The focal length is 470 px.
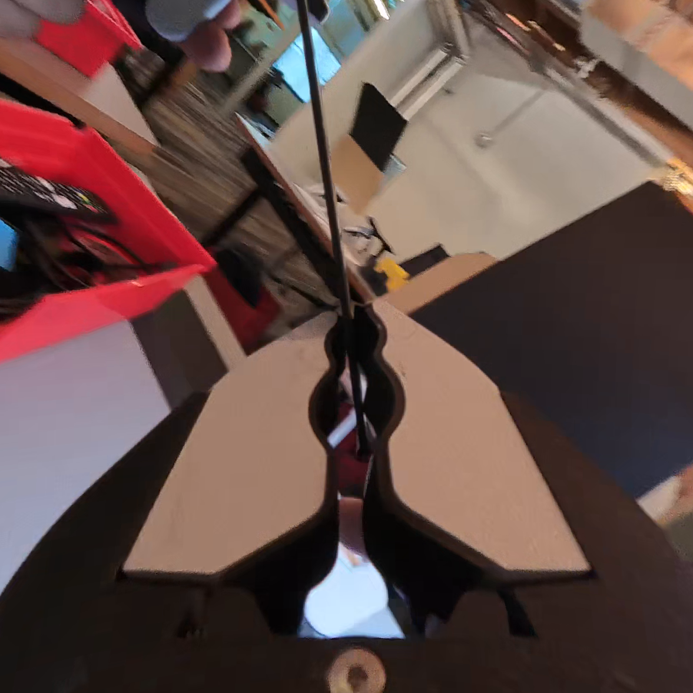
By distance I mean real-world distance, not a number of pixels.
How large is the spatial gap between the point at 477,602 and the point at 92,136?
0.646m

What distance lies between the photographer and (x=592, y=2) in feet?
9.670

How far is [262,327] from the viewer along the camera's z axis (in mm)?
2295

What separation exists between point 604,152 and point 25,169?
5037 millimetres

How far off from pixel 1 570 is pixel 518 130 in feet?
17.807

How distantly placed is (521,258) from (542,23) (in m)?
4.550

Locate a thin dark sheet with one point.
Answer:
(312, 98)

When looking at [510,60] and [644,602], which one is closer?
[644,602]

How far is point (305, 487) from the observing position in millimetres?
75

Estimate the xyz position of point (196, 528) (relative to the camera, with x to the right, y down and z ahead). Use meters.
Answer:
(-0.022, 0.026, 0.070)

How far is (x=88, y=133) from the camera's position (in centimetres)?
55.4

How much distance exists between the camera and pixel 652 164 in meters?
4.247

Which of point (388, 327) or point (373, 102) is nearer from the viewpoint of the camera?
point (388, 327)

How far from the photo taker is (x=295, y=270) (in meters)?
4.104

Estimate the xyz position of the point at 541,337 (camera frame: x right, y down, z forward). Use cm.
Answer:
(21.7, -1.1, 52.0)

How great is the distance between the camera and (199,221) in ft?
10.198

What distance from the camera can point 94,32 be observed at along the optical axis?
76.5cm
